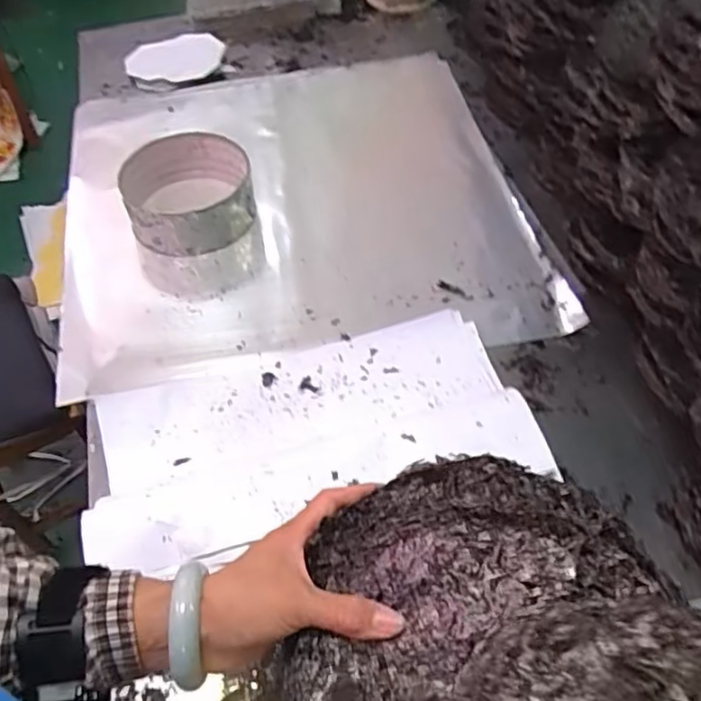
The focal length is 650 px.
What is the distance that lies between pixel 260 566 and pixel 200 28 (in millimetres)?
1354

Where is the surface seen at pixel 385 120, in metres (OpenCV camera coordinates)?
(0.056, -0.410, 1.243)

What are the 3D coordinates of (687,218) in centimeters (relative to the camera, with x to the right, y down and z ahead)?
(30.5, -11.6, 64.4)

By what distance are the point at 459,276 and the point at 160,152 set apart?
52.2 cm

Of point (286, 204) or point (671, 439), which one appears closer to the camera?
point (671, 439)

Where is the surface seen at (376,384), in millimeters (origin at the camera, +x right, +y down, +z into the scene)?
(31, 48, 871)

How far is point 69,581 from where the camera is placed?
13.18 inches

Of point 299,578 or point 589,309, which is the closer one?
point 299,578

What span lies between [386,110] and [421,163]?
0.545 feet

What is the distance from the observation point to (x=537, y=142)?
1.131 metres

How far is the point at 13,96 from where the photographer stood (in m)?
2.146

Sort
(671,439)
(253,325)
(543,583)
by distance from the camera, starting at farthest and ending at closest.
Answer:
(253,325), (671,439), (543,583)

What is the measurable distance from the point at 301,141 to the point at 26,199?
4.224ft

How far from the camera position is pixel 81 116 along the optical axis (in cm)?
125.5

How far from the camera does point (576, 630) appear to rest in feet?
0.907

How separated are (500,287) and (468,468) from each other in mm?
623

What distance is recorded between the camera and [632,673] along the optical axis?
10.38 inches

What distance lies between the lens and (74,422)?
109.1 cm

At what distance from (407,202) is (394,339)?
0.293 metres

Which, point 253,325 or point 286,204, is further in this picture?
point 286,204

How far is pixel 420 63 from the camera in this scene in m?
1.334

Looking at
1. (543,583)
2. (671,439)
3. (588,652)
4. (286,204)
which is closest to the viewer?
(588,652)

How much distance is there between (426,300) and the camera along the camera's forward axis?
0.954m
